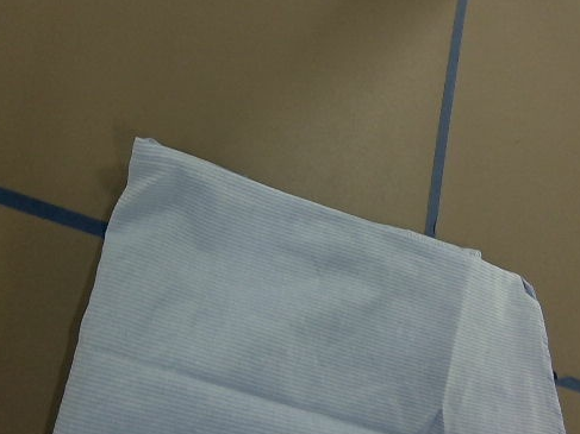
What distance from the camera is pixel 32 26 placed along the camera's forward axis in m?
0.351

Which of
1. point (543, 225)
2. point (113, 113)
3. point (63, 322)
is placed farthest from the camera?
point (543, 225)

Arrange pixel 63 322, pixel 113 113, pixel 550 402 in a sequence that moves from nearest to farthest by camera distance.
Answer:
pixel 63 322, pixel 113 113, pixel 550 402

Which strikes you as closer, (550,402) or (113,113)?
(113,113)

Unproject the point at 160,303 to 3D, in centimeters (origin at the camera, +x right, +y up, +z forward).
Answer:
(-7.8, -5.2, 32.8)

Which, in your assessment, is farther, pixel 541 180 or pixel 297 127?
pixel 541 180

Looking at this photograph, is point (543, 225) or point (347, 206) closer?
point (347, 206)

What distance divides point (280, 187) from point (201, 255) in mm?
79

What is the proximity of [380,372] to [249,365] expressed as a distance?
0.097 metres

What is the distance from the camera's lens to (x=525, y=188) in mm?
481

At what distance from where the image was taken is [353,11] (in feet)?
1.500

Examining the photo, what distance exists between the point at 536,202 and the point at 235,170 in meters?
0.266

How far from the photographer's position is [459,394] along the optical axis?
1.317ft

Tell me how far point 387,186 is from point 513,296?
0.131 metres

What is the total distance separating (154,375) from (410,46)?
0.333 m

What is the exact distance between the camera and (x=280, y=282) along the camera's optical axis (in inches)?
14.43

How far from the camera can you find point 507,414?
1.356 feet

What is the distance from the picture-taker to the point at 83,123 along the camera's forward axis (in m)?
0.348

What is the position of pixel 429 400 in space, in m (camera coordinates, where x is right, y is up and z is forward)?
(0.096, -0.128, 0.392)

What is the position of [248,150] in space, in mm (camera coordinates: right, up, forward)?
(-29, 47, 388)

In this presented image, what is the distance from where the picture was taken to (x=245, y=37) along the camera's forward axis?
0.411 metres

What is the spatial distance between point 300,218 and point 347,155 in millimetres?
69

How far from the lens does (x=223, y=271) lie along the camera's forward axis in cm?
35.1
